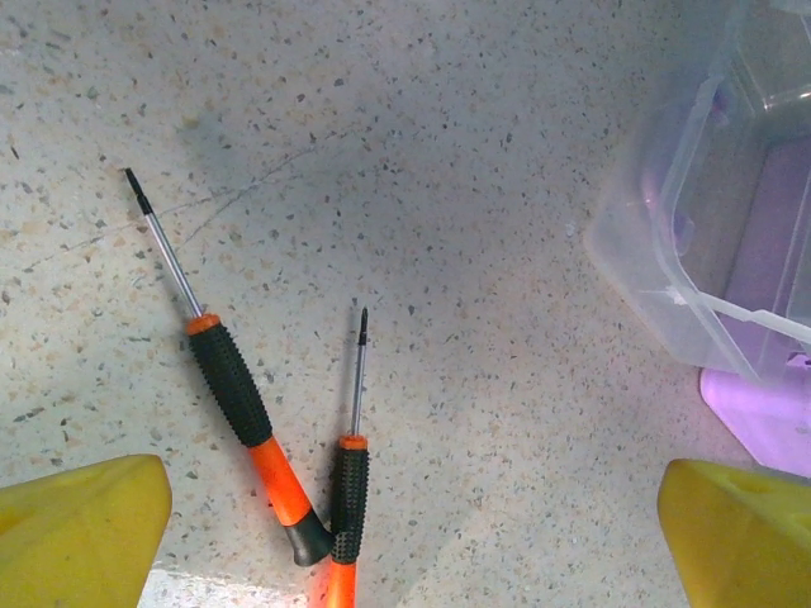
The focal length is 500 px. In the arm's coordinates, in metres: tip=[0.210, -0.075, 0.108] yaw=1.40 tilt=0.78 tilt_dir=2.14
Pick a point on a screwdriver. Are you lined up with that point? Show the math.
Screwdriver: at (221, 361)
Going straight down, the gripper lands at: (258, 411)
Gap right in the picture ≈ -0.012 m
Gap up in the picture ≈ 0.017 m
Picture right, in the arm's axes = (cos(yaw), sin(yaw)) = (cos(1.40), sin(1.40)) = (0.170, 0.985)
Picture up, in the arm's axes = (-sin(yaw), cos(yaw)) = (-0.985, 0.170)
Move = gap right × picture right + gap up × picture up = -0.012 × (0.170, 0.985) + 0.017 × (-0.985, 0.170) = (-0.019, -0.009) m
Goal = tip + move = (0.210, -0.075) + (-0.019, -0.009) = (0.191, -0.084) m
Length of the move = √((-0.019)² + (-0.009)²) = 0.021 m
Lined up (within 0.02 m)? 0.021 ≥ 0.02, so no
